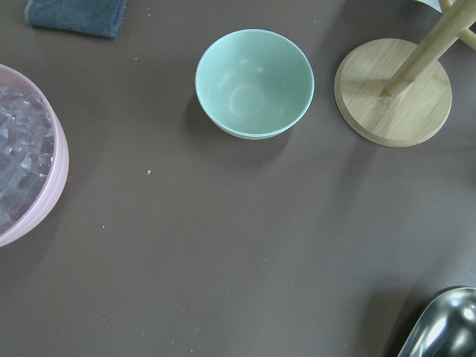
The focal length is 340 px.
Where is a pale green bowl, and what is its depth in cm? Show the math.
Location: (253, 134)
Opposite edges: (213, 42), (294, 123)
Size in the image = √((294 − 213)² + (123 − 42)²) = 115 px
Physical size ≈ 13.4 cm
Distance from the camera = focal length × physical size ÷ size in the image = 340 × 13.4 ÷ 115 = 39.6 cm
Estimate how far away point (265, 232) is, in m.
0.403
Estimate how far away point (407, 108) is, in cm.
43.3
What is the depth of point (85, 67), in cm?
45.0
